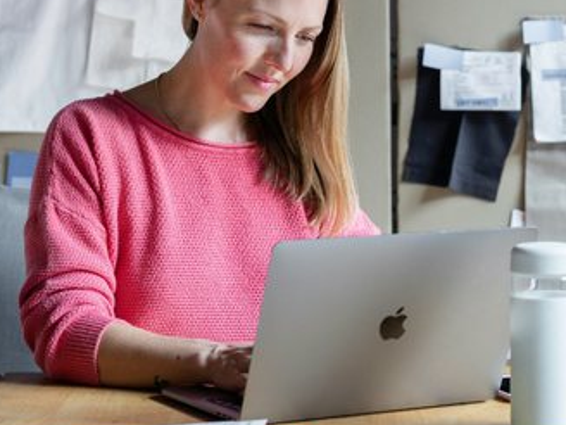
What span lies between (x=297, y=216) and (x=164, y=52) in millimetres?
910

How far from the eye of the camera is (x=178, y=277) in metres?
1.74

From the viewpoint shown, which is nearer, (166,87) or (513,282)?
(513,282)

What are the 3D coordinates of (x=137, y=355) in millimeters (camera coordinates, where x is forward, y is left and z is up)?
(1482, 167, -164)

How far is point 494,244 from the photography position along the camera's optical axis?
1320 millimetres

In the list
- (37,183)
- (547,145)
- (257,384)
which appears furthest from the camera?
(547,145)

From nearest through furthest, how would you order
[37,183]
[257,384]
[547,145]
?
[257,384] < [37,183] < [547,145]

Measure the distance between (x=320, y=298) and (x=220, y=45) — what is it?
1.96 ft

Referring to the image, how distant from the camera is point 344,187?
6.19 ft

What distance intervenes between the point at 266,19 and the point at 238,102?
0.13m

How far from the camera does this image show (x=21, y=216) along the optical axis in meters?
1.95

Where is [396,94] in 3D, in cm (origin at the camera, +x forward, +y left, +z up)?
(259, -23, 24)

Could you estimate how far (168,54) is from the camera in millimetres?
2649

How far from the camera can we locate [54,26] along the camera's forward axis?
8.68 ft

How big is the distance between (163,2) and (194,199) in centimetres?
94

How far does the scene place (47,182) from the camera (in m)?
1.68

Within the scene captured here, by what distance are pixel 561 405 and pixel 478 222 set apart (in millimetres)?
1350

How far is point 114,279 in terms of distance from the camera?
1.72 meters

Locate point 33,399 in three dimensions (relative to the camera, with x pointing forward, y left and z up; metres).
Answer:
(1.45, 0.28, -0.21)

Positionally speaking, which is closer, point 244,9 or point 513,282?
point 513,282

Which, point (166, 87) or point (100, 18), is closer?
point (166, 87)

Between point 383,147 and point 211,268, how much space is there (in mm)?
881

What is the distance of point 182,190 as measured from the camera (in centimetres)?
179
